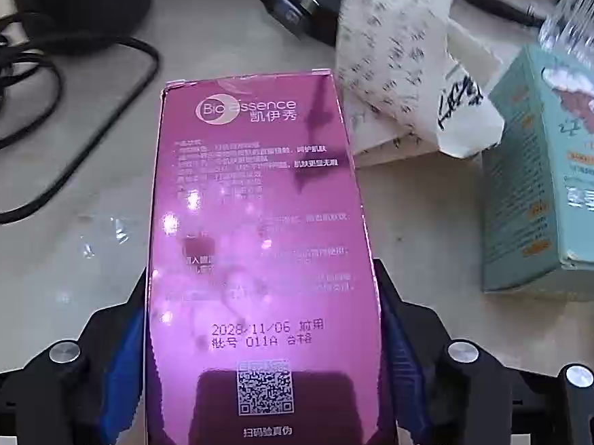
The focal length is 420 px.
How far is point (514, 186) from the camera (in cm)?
12.5
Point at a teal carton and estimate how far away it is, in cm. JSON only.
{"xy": [562, 173], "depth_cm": 10.3}
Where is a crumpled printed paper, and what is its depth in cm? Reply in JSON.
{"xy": [406, 72], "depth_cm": 13.5}
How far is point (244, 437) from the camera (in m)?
0.08
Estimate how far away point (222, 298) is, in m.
0.10
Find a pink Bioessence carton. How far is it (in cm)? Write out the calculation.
Position in the image: (263, 248)
Edge pixels: (145, 299), (377, 285)
Span in the image = √((377 - 145)² + (299 - 285)²) = 232 px
Actual span ≈ 5.8 cm
Distance = focal length · actual span / span in the image = 420 · 5.8 / 232 = 10.5 cm
